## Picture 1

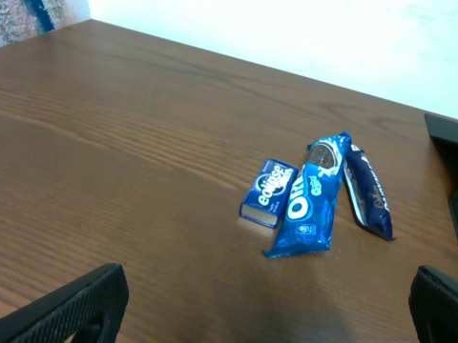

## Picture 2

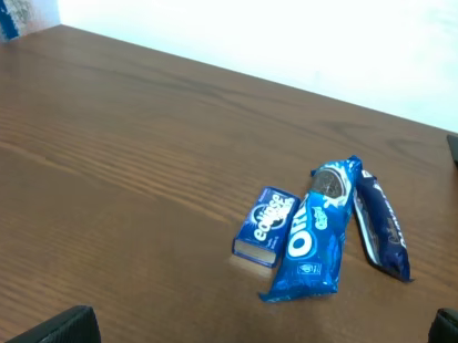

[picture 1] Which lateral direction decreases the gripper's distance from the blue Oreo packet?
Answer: Right
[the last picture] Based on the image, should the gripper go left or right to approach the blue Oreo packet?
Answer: Right
